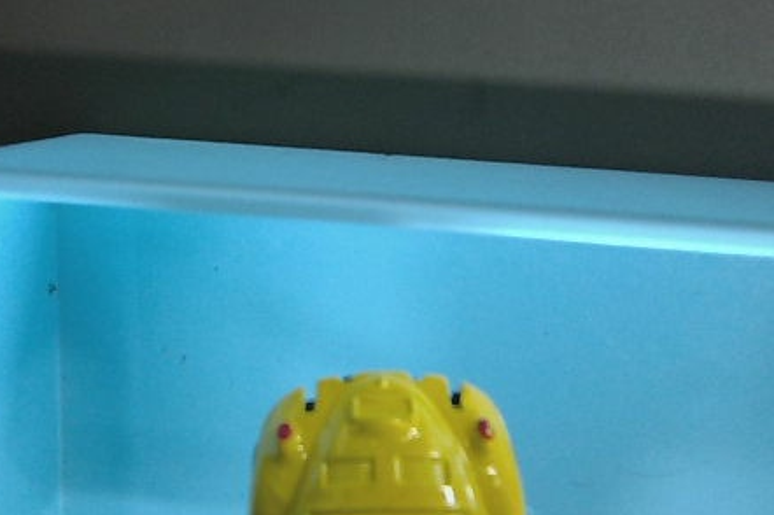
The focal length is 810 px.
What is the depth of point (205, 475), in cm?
27.7
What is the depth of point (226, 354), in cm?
26.6
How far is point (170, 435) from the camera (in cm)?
27.5
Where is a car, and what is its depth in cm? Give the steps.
Pixel: (386, 498)
Opposite edges: (251, 500), (524, 500)
Size in pixels = 524 − 251 = 273 px
Physical size ≈ 4.6 cm
Depth = focal length × physical size ÷ size in pixels = 810 × 4.6 ÷ 273 = 13.6 cm
